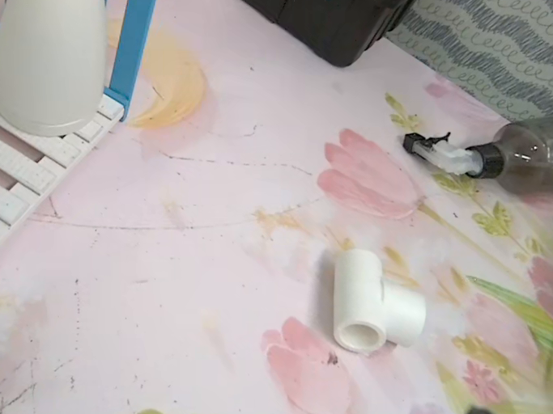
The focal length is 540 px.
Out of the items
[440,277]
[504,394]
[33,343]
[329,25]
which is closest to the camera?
[33,343]

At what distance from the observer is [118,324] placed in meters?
0.351

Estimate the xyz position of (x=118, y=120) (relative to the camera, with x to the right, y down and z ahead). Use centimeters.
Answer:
(-13.4, -6.9, 43.9)

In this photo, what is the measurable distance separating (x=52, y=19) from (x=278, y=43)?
0.339m

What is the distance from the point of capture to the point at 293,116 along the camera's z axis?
0.551 m

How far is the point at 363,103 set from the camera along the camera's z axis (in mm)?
614

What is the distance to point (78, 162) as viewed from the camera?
0.395m

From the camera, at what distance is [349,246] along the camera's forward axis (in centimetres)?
47.6

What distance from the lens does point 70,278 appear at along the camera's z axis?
1.166 ft

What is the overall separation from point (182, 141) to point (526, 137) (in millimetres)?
338

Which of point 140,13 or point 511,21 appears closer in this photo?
point 140,13

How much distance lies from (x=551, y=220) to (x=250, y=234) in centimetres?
33.9

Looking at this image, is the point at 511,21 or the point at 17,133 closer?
the point at 17,133

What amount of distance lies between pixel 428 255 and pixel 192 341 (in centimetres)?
23.5

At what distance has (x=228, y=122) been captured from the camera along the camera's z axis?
1.671ft

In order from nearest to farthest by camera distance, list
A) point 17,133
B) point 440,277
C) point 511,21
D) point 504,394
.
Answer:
point 17,133 → point 504,394 → point 440,277 → point 511,21

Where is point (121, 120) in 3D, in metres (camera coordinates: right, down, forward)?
(-0.136, -0.072, 0.455)

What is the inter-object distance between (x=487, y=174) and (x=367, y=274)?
21.4cm

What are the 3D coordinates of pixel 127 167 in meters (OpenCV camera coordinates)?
(-0.123, -0.031, 0.430)

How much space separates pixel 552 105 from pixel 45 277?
2.177 ft

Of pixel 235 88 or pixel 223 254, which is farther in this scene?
pixel 235 88

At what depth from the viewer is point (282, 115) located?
1.793 ft

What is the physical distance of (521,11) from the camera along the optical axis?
0.708 meters
